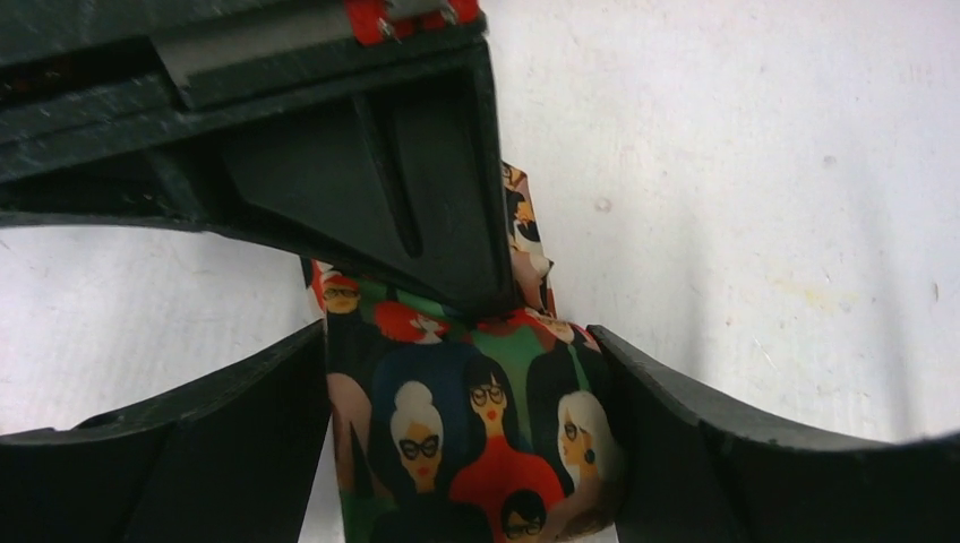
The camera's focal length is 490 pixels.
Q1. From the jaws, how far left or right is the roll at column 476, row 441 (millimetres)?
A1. right 5

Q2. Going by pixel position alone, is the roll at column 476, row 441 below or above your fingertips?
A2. below

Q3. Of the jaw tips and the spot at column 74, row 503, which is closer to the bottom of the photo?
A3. the spot at column 74, row 503

